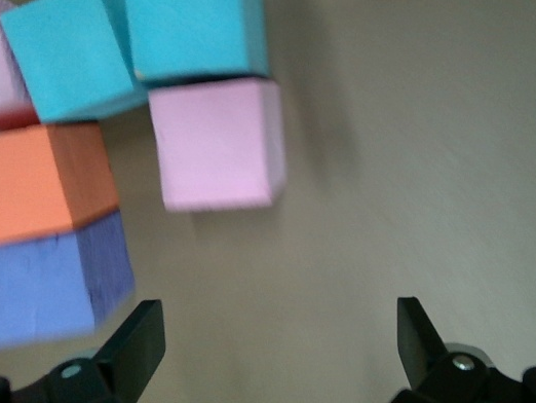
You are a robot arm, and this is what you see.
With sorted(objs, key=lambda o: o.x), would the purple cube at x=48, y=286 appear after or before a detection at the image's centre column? before
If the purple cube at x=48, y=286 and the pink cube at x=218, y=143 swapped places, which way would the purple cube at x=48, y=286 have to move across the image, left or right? right
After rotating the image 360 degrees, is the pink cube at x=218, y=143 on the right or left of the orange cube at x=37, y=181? right
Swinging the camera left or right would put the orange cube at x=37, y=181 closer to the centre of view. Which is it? left
